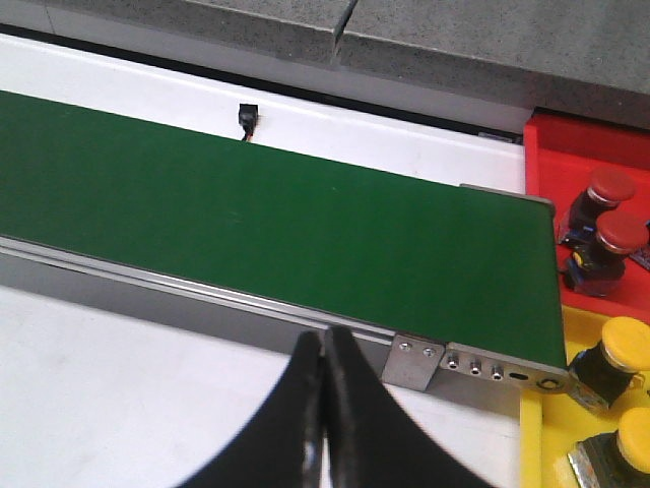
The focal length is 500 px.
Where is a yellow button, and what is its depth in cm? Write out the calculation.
Position in the image: (626, 334)
Edge pixels: (626, 317), (626, 367)
Size in pixels = 367 − 317 = 50 px
Real size ≈ 3.4 cm
Distance = focal length × real size / size in pixels = 500 × 3.4 / 50 = 34.0 cm
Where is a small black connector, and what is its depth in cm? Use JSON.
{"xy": [247, 111], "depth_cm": 55.2}
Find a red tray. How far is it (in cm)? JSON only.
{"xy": [565, 146], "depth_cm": 55.0}
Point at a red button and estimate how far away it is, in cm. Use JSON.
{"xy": [612, 185], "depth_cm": 41.5}
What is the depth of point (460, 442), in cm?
34.9
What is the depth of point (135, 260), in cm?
34.5
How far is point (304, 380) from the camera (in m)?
0.09
